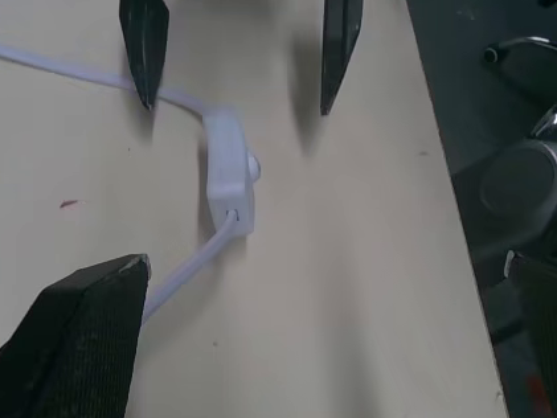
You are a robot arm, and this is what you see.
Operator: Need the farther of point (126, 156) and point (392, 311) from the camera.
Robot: Point (126, 156).
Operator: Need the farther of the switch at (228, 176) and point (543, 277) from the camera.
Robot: The switch at (228, 176).
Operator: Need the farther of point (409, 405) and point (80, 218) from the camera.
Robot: Point (80, 218).
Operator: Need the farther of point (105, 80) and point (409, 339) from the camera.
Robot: Point (105, 80).
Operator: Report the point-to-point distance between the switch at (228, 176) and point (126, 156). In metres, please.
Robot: Approx. 0.062 m.
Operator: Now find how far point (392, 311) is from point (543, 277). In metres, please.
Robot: Approx. 0.108 m.
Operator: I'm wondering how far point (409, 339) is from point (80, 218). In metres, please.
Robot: Approx. 0.137 m.
